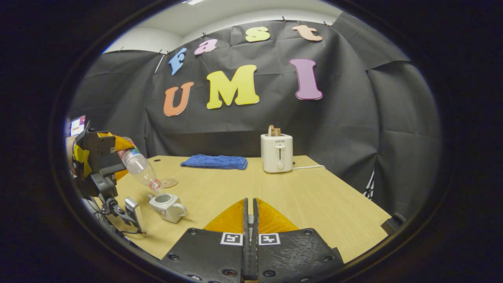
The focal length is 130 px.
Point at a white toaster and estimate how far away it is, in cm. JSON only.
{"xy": [276, 153], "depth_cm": 48.6}
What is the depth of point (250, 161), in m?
0.70
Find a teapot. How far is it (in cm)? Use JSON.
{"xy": [167, 205], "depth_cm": 17.5}
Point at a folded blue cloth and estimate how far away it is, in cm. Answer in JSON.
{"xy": [214, 161], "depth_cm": 63.4}
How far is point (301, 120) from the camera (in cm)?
65.0
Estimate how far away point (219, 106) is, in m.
0.75
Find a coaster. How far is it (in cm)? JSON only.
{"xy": [169, 182], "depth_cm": 38.7}
